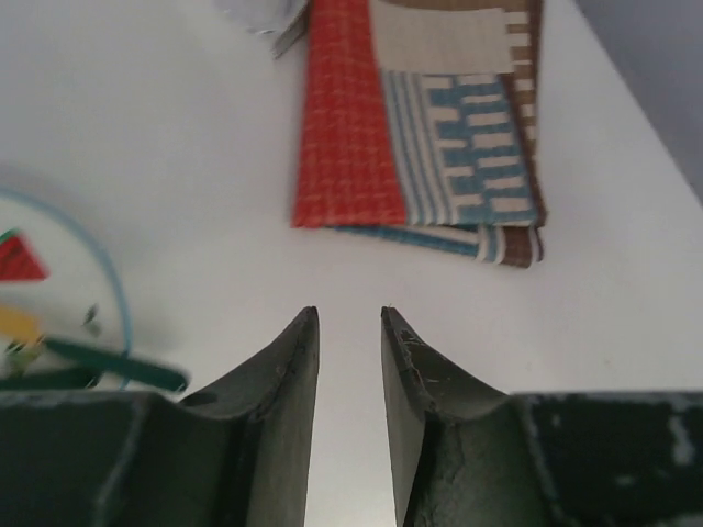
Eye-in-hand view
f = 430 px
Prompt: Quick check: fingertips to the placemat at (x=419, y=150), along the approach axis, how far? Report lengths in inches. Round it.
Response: 8 inches.

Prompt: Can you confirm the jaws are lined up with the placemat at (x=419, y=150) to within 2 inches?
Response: No.

